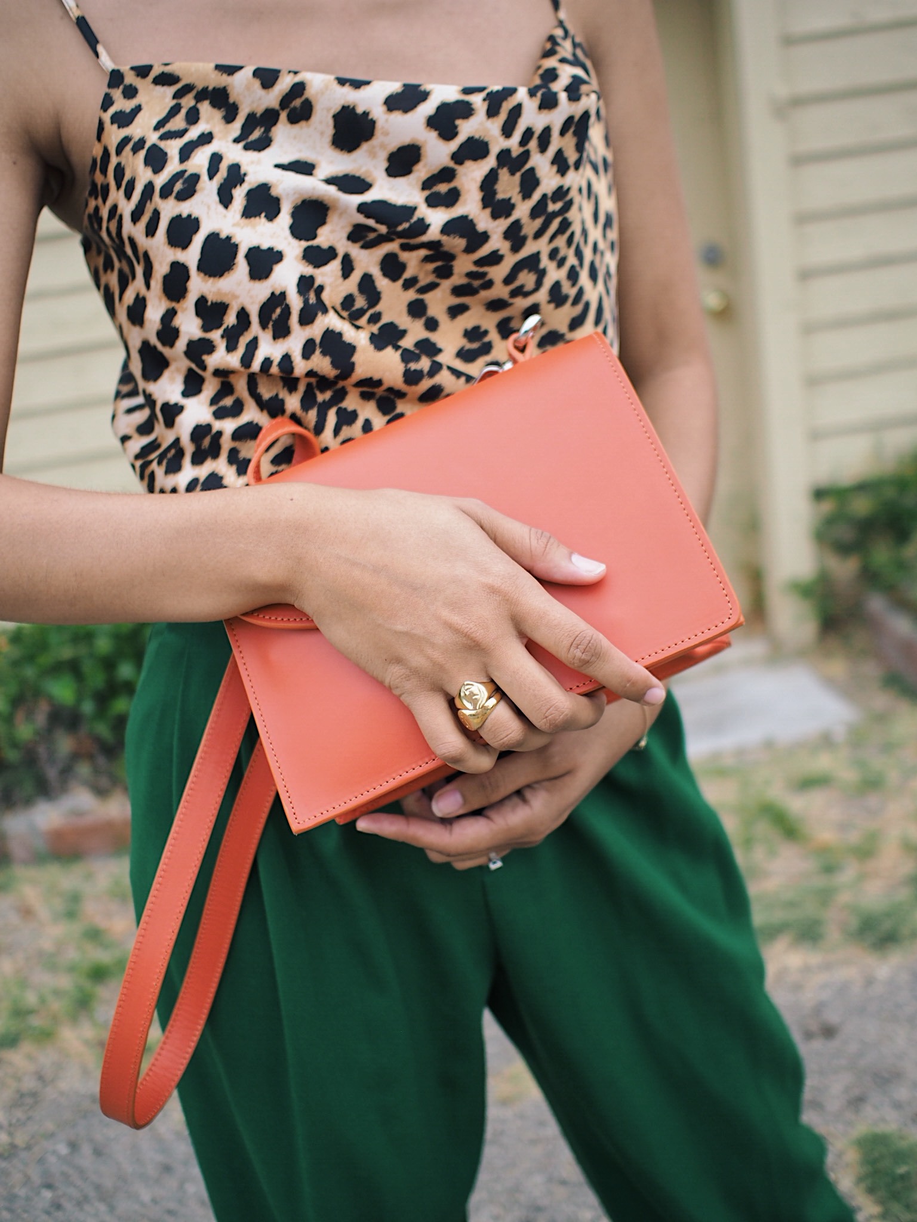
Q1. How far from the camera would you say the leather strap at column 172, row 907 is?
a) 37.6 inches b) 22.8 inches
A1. b

